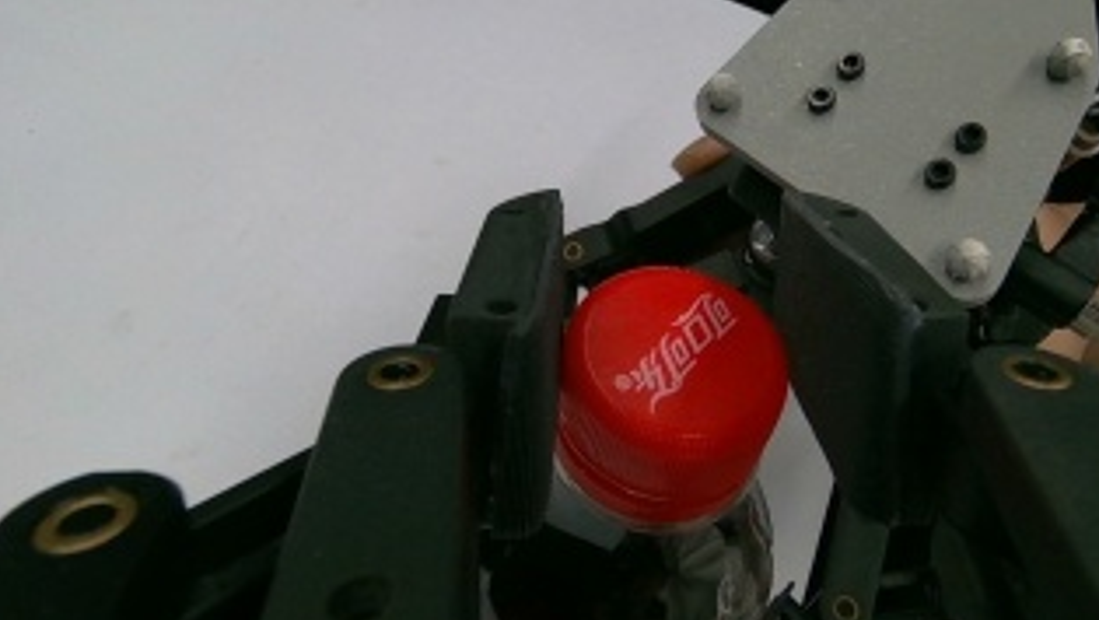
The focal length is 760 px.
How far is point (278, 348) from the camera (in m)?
0.302
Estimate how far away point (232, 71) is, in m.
0.393
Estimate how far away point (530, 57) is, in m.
0.449
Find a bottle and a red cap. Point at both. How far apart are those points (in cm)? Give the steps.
Bottle: at (631, 590), depth ≈ 12.3 cm
Red cap: at (673, 348), depth ≈ 10.3 cm
Difference in the image plane ≈ 4.2 cm
Depth difference = 12.3 − 10.3 = 2.0 cm
Distance = √(difference in the image plane² + depth difference²) = √(4.2² + 2.0²) = 4.7 cm
